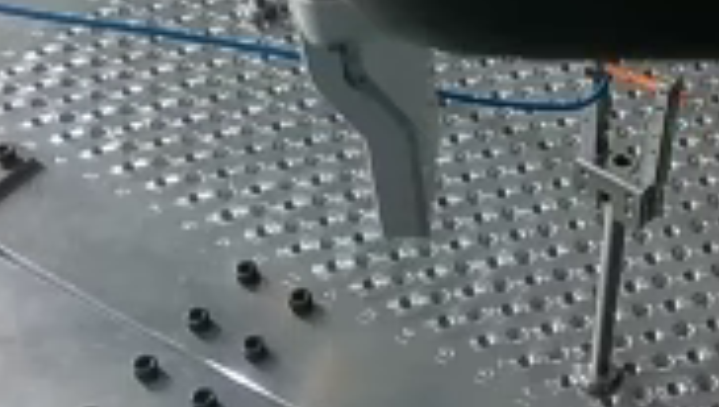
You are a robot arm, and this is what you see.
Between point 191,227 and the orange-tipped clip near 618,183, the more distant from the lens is point 191,227.
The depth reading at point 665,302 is 51.8 cm.
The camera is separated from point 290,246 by 55.9 cm.
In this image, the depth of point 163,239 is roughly 56.6 cm.
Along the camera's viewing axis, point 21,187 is 59.6 cm out.
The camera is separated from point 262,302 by 53.6 cm.
